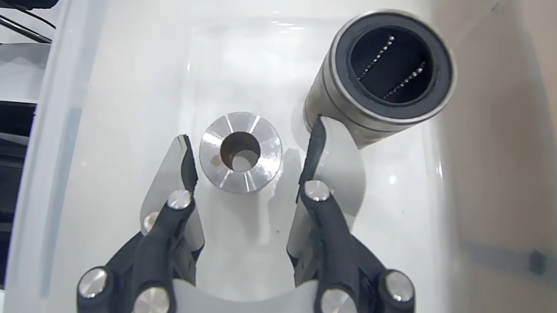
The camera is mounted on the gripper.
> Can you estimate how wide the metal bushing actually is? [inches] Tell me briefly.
Just about 1.5in.
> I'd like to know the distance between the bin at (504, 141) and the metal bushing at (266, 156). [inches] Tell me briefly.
It comes to 4.6in.
